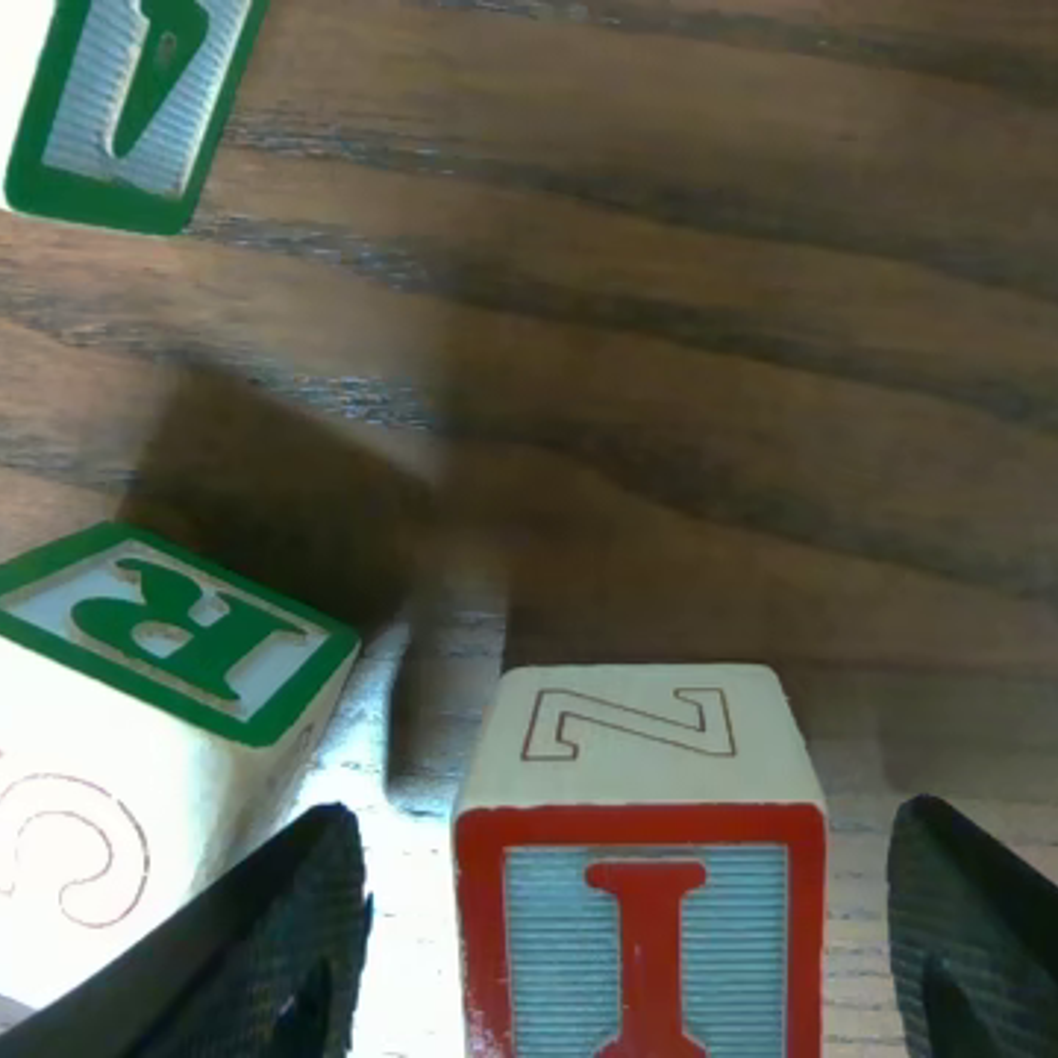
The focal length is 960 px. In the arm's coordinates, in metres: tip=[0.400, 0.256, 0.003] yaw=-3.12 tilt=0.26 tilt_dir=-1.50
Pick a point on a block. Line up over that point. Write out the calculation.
Block: pixel (116, 686)
Going straight down, the gripper lands at: (611, 874)
Offset right in the image ≈ -0.038 m
Offset up in the image ≈ 0.026 m
Image right, in the arm's axes = (cos(yaw), sin(yaw)) = (cos(-3.12), sin(-3.12)) = (-1.000, -0.022)
Image up, in the arm's axes = (-sin(yaw), cos(yaw)) = (0.022, -1.000)
Move = offset right * image right + offset up * image up = -0.038 * (-1.000, -0.022) + 0.026 * (0.022, -1.000) = (0.039, -0.025) m
New position = tip + move = (0.400, 0.256) + (0.039, -0.025) = (0.439, 0.231) m
Distance to move = sqrt(0.039^2 + (-0.025)^2) = 0.046 m
Lined up before moving (within 0.02 m)? 0.046 >= 0.02, so no
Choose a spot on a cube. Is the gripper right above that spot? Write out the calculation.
Cube: pixel (45, 101)
Going straight down, the gripper lands at: (611, 874)
Offset right in the image ≈ -0.041 m
Offset up in the image ≈ 0.069 m
Image right, in the arm's axes = (cos(yaw), sin(yaw)) = (cos(-3.12), sin(-3.12)) = (-1.000, -0.022)
Image up, in the arm's axes = (-sin(yaw), cos(yaw)) = (0.022, -1.000)
Move = offset right * image right + offset up * image up = -0.041 * (-1.000, -0.022) + 0.069 * (0.022, -1.000) = (0.043, -0.068) m
New position = tip + move = (0.400, 0.256) + (0.043, -0.068) = (0.443, 0.188) m
Distance to move = sqrt(0.043^2 + (-0.068)^2) = 0.080 m
Lined up (within 0.02 m)? 0.080 >= 0.02, so no
